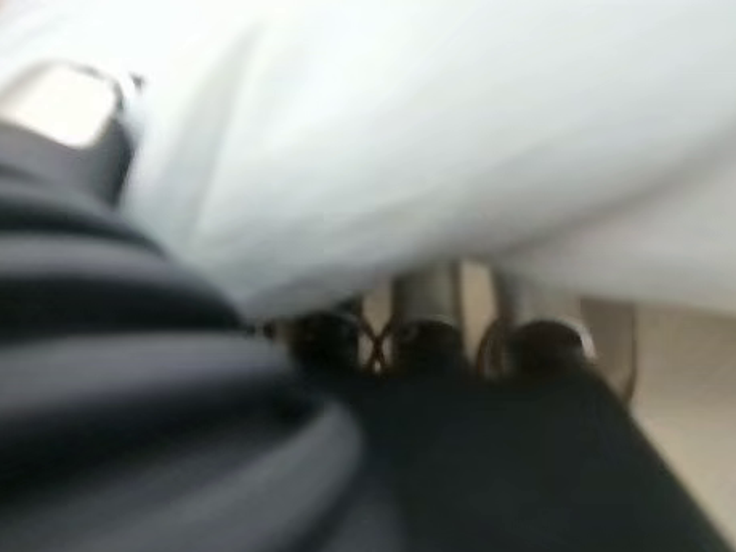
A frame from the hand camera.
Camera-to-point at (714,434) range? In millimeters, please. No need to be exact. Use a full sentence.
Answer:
The distance from the camera to the point at (714,434) is 292 millimeters.
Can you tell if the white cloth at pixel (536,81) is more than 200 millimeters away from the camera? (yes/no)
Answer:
no
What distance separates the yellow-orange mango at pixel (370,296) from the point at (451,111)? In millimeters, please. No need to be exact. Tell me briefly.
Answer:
This photo doesn't show any yellow-orange mango.
